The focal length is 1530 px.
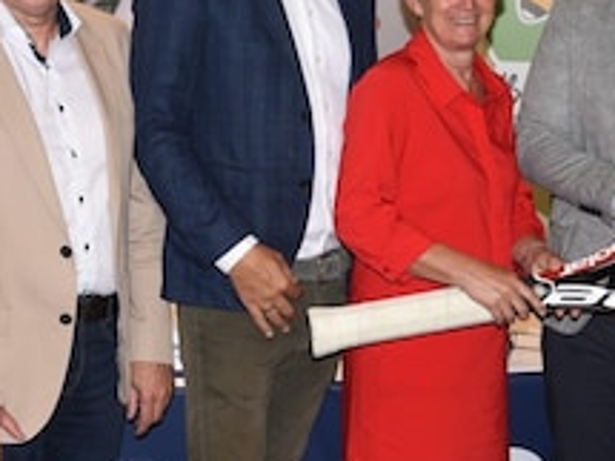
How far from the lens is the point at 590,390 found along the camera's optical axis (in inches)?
113

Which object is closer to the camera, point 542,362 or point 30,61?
point 30,61

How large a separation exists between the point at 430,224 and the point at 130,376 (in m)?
0.61

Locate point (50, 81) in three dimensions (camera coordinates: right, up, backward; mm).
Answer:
(-430, 250, -2635)

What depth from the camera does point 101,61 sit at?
2.72 meters

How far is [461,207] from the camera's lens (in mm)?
2675

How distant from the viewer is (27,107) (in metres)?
2.58

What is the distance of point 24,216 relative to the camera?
2.57 metres

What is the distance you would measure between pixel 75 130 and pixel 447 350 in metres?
0.74

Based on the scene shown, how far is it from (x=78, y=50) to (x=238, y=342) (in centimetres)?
58

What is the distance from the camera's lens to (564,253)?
112 inches

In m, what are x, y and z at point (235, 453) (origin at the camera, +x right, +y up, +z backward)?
(-0.13, -0.41, -2.80)

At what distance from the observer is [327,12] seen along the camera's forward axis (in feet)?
9.28

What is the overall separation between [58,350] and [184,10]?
0.62 metres

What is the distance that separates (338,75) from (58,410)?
78 centimetres

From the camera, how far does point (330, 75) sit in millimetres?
2811

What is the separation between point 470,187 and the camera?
8.79 ft

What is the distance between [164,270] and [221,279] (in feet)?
0.39

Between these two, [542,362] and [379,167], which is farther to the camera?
[542,362]

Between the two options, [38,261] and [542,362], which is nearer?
[38,261]

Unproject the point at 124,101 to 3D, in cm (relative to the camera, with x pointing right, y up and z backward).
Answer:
(-32, 23, -274)
